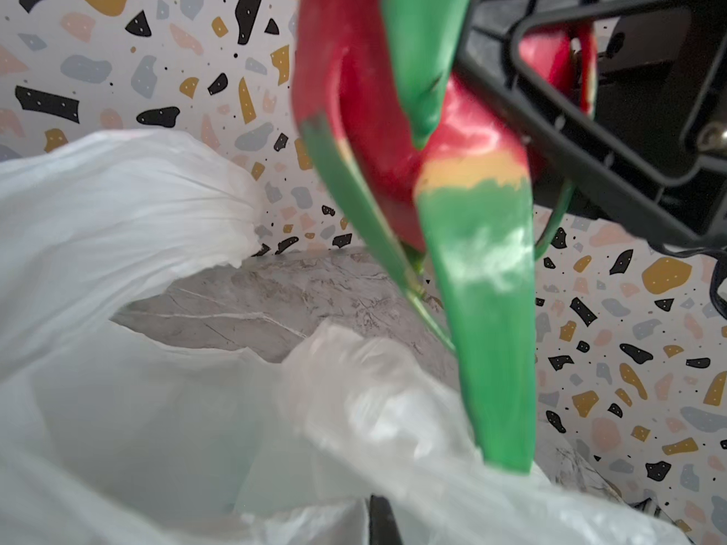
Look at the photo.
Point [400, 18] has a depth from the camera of 85 millimeters.
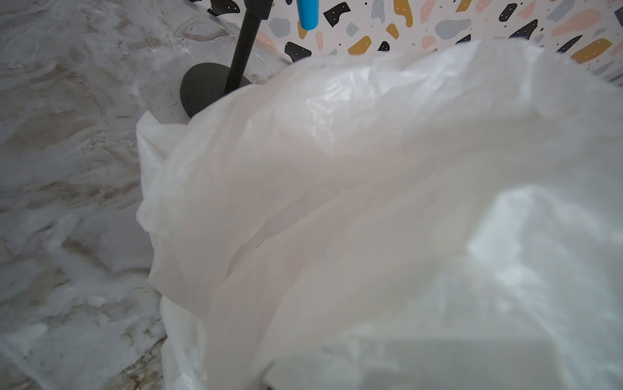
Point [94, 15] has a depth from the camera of 259 millimeters.
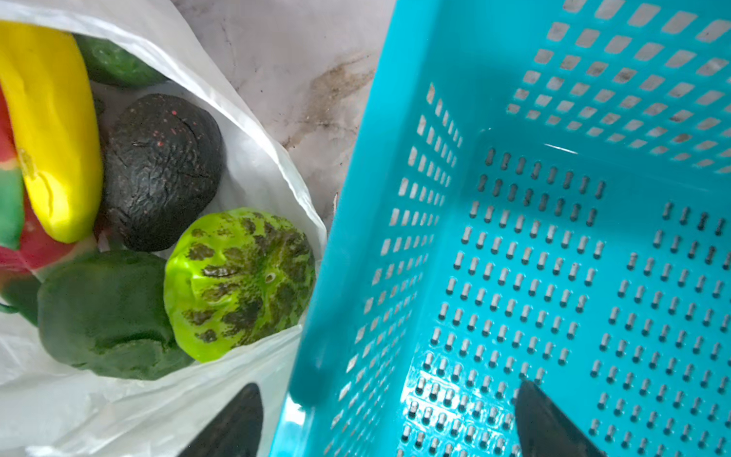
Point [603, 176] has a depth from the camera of 173 millimeters.
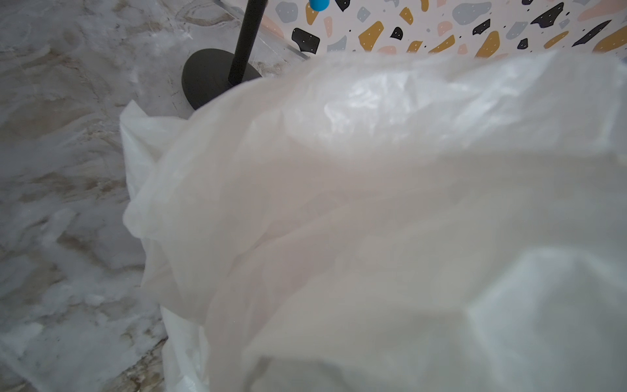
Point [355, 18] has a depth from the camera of 404 millimeters.
